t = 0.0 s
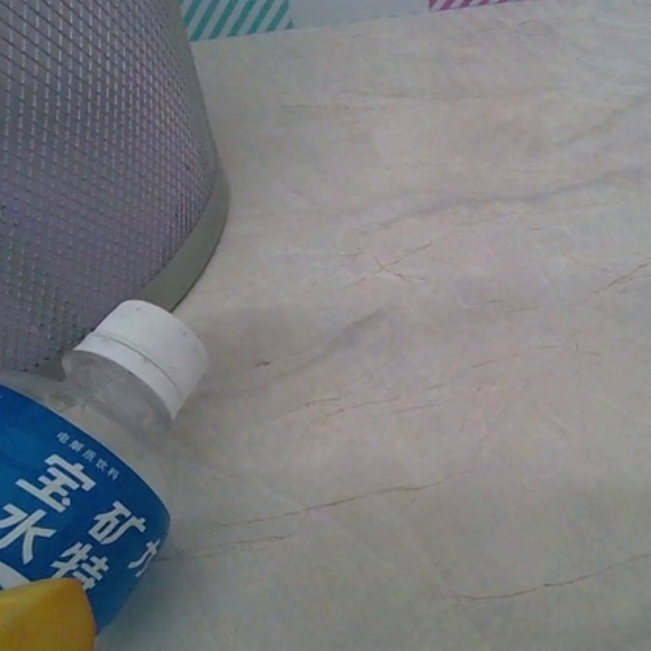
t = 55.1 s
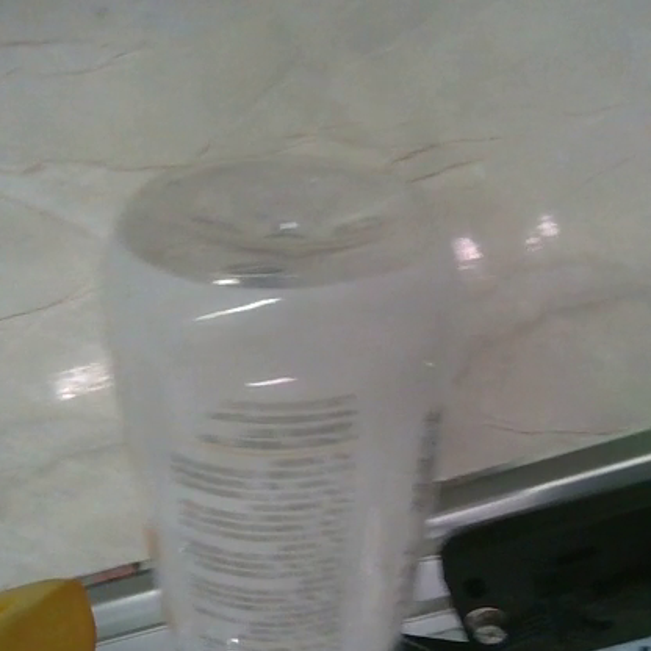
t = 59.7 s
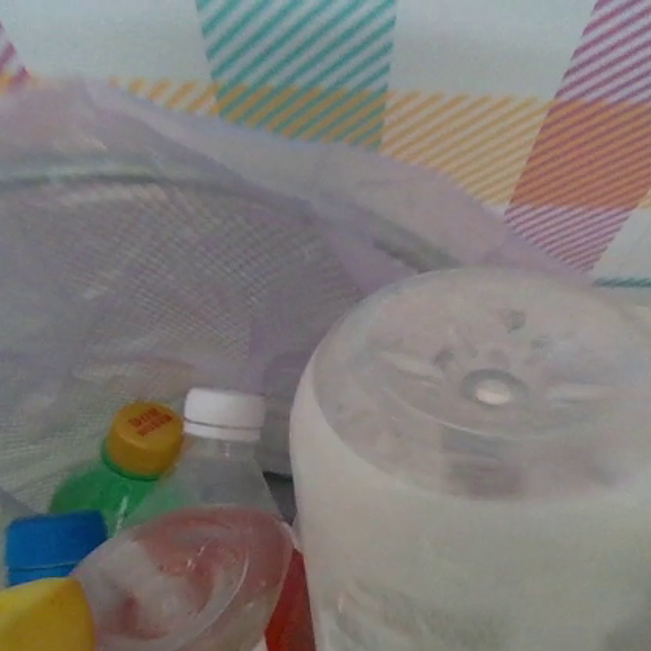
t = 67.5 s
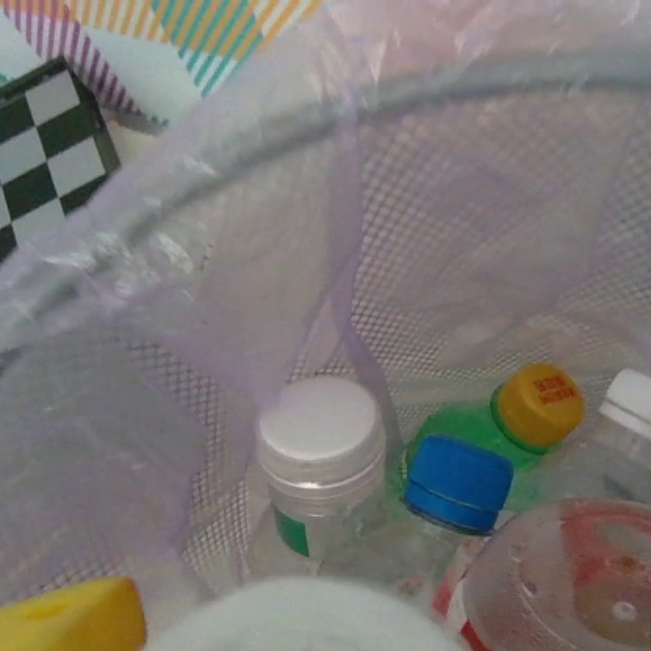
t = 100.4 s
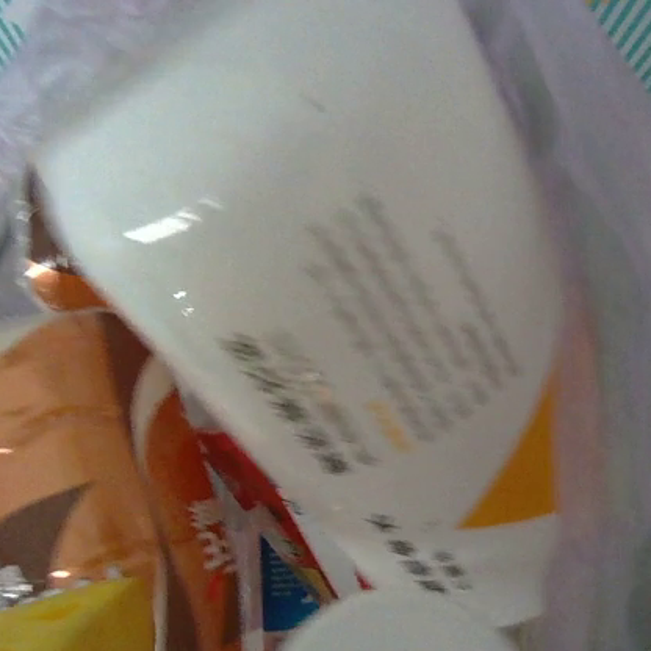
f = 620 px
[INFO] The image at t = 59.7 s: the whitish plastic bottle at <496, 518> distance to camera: 0.08 m
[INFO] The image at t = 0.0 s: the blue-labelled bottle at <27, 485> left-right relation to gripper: left
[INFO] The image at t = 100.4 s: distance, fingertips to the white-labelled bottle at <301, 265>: 0.05 m
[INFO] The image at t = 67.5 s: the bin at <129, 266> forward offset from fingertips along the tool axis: 0.05 m
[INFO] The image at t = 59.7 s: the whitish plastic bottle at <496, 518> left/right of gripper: right
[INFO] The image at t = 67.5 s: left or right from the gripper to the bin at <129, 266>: left
